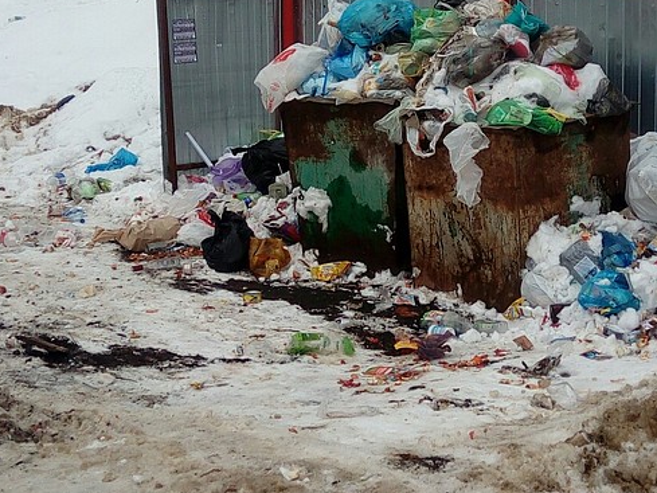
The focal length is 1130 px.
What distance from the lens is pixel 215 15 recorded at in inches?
366

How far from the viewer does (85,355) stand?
573cm

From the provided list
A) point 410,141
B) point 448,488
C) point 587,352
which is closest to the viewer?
point 448,488

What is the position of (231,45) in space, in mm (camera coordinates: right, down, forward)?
(-810, -1696, 9395)

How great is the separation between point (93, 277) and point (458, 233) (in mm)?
2406

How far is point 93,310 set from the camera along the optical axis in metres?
6.54

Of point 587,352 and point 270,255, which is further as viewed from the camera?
point 270,255

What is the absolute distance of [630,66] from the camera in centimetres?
679

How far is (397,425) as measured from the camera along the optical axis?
4688 mm

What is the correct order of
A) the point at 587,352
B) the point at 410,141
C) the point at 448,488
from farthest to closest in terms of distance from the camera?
the point at 410,141 > the point at 587,352 > the point at 448,488

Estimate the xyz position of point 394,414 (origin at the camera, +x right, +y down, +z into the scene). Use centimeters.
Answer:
(28, 71, 485)

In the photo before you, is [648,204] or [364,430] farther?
[648,204]

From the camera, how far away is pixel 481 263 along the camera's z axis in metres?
6.47

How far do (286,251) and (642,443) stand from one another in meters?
3.81

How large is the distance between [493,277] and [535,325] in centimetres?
55

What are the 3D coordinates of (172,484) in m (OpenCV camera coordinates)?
(-0.56, 0.85, 4.10)

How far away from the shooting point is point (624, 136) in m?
6.46

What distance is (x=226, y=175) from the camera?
873cm

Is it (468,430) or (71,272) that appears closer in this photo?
(468,430)

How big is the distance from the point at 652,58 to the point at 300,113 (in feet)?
7.57

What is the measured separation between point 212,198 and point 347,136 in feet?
5.54

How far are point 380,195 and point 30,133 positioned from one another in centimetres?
496

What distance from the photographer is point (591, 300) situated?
583cm
